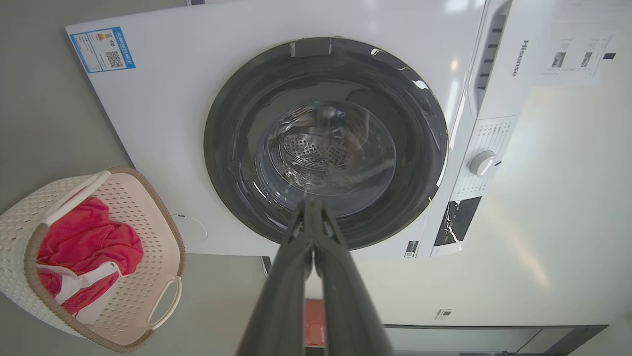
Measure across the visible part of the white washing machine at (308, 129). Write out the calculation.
Actual span ≈ 81.8 cm
Opposite edges: (115, 129), (512, 129)
Span in pixels = 512 - 115 = 397 px
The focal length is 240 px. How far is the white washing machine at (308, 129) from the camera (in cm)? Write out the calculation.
Depth = focal length * actual span / span in pixels = 240 * 81.8 / 397 = 49.5 cm
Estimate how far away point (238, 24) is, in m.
0.394
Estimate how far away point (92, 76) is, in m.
0.452
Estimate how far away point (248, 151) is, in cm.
53.1
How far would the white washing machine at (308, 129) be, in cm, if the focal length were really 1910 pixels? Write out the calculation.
Depth = focal length * actual span / span in pixels = 1910 * 81.8 / 397 = 393.5 cm
